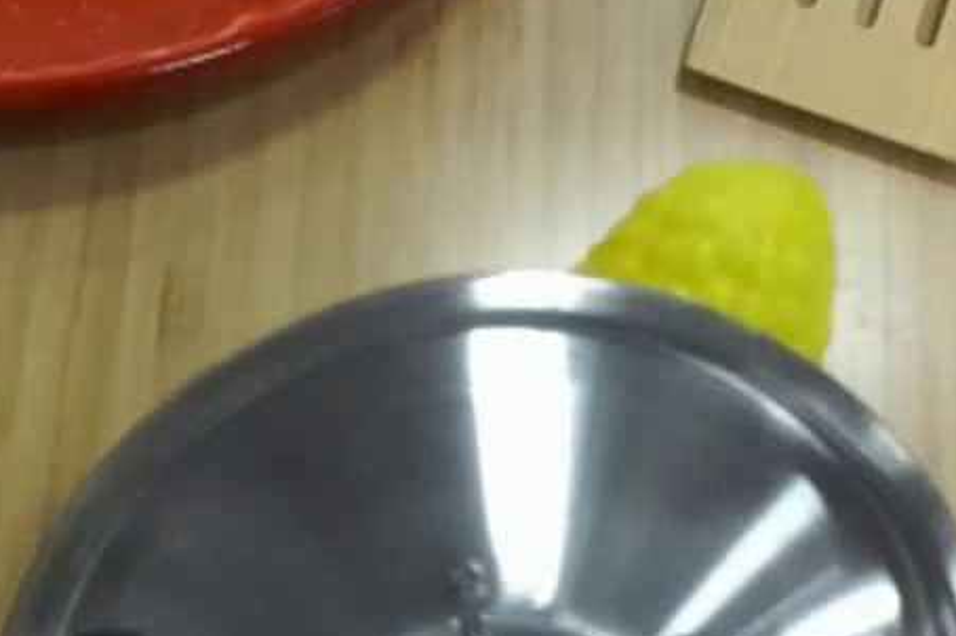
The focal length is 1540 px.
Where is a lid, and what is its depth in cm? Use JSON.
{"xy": [516, 489], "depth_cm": 17.4}
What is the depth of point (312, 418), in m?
0.175
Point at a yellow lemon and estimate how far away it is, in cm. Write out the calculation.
Position in the image: (723, 236)
Opposite edges: (638, 201), (835, 277)
Apparent size = sqrt((835 - 638)^2 + (277 - 201)^2) = 211 px
Physical size ≈ 2.5 cm
Depth = focal length * physical size / apparent size = 1540 * 2.5 / 211 = 18.2 cm
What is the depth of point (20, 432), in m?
0.273
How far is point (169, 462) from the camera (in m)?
0.176
